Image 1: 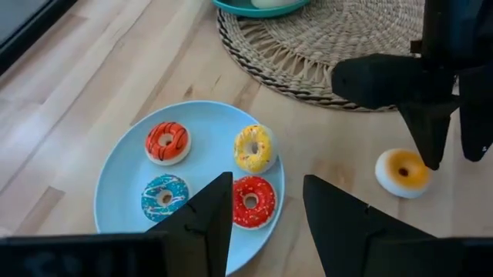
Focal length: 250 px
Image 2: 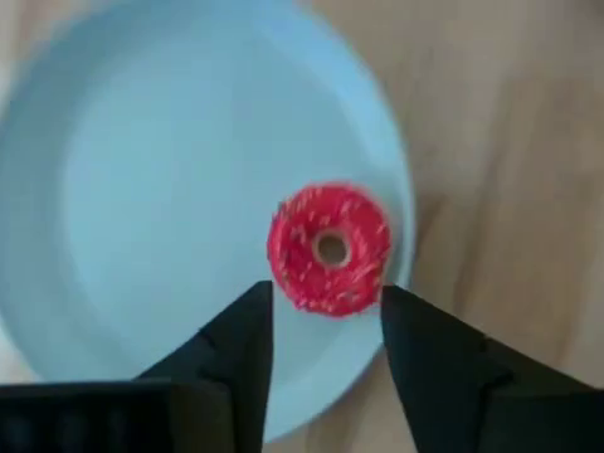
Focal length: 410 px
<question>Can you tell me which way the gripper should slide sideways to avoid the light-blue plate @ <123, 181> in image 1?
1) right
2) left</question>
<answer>1</answer>
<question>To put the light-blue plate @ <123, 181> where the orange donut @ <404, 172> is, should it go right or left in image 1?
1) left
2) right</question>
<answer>2</answer>
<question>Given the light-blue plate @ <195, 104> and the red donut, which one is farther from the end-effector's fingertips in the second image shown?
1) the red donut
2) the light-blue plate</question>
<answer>2</answer>
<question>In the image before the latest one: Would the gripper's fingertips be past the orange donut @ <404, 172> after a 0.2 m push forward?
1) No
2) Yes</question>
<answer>2</answer>
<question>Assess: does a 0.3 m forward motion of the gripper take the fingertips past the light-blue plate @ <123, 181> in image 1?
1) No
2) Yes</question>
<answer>2</answer>
